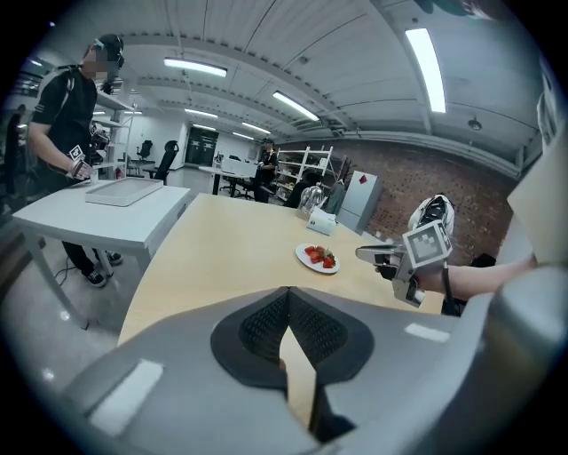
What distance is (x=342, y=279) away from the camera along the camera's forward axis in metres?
0.359

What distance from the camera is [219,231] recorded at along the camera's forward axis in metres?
0.405

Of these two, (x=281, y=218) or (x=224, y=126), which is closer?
(x=281, y=218)

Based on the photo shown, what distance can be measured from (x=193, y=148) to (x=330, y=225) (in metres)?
6.624

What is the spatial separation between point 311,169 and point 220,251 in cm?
408.5

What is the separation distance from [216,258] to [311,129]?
4.604 metres

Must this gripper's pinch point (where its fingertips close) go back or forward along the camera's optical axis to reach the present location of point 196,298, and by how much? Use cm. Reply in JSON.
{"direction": "forward", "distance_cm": 7.7}

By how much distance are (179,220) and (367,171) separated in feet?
11.915

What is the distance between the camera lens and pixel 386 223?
2.543m

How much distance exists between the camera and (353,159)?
122.72 inches

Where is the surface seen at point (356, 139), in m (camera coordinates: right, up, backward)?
(1.891, 2.287, -3.015)

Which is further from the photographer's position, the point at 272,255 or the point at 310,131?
the point at 310,131

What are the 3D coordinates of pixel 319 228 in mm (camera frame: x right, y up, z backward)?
(168, -20, -668)

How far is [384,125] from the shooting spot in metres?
2.283

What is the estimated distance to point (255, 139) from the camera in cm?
484.4

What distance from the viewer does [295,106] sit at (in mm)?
2278

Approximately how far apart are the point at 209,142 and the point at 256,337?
668.3cm

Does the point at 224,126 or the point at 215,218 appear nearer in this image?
the point at 215,218

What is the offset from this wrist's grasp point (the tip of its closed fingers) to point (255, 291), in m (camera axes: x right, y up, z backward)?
(-0.069, -0.078, -0.137)

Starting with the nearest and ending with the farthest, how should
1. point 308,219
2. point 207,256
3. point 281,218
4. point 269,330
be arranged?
point 269,330, point 207,256, point 281,218, point 308,219

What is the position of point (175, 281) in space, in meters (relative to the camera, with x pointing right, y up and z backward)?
(-0.206, -0.105, -0.197)

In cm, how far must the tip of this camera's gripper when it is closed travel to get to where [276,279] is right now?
20.0

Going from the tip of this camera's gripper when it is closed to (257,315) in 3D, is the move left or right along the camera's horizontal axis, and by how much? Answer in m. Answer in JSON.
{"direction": "left", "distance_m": 0.025}

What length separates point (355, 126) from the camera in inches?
112.47

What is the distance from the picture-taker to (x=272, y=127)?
4553mm

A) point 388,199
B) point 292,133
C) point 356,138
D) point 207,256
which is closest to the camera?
point 207,256

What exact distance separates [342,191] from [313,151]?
60.94 inches
